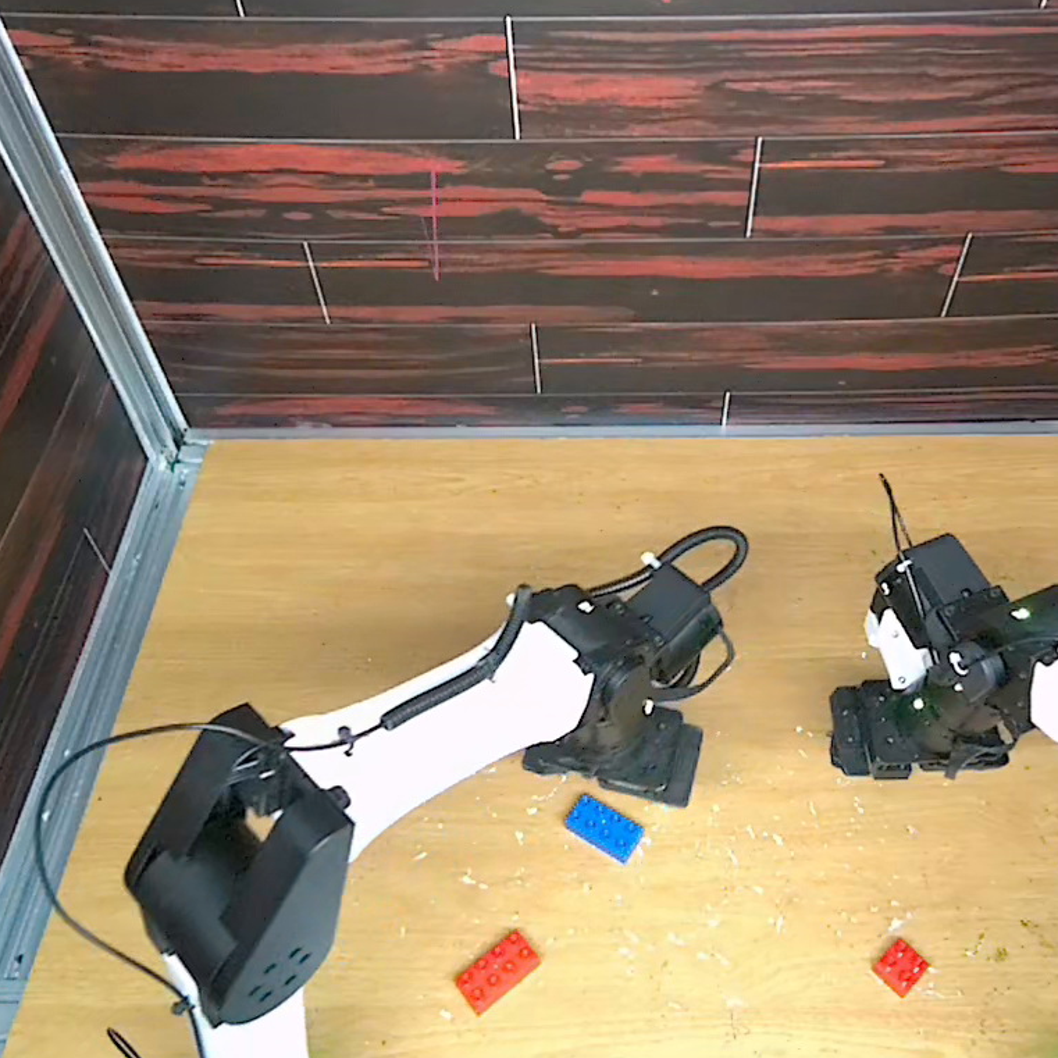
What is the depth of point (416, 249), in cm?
104.3
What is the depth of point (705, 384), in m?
1.191
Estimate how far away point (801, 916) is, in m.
0.868
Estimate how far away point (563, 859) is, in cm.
90.3
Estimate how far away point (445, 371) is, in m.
1.177
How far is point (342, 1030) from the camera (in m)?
0.815
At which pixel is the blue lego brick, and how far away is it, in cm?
(591, 822), 90.3 cm
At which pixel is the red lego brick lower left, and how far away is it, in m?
(503, 968), 0.829 m
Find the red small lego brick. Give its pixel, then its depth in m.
(902, 968), 0.825 m
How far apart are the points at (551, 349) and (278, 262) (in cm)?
30.4
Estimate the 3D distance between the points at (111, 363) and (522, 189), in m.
0.515
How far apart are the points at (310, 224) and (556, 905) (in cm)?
68.9
